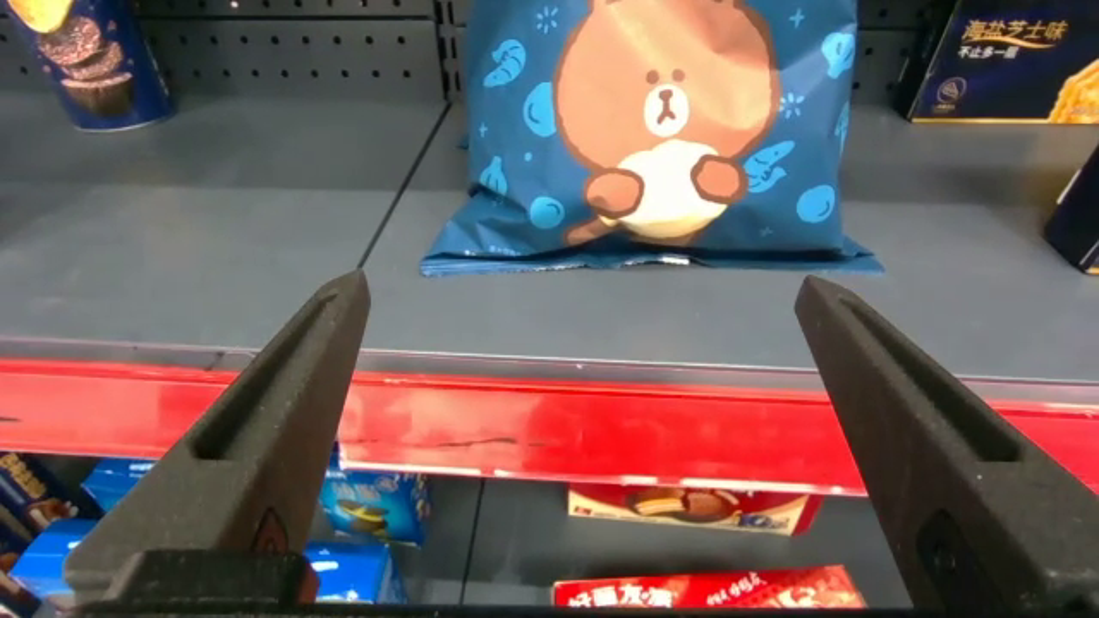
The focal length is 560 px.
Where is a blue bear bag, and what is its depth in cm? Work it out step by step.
Pixel: (658, 109)
Endpoints: (469, 137), (845, 132)
Apparent size = √((845 - 469)² + (137 - 132)²) = 376 px
Real size ≈ 15.3 cm
Depth = focal length · real size / apparent size = 560 · 15.3 / 376 = 22.8 cm
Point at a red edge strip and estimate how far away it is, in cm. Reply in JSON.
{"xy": [546, 430], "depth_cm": 21.3}
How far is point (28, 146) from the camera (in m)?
0.380
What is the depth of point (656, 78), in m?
0.208
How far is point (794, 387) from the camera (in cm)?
20.2
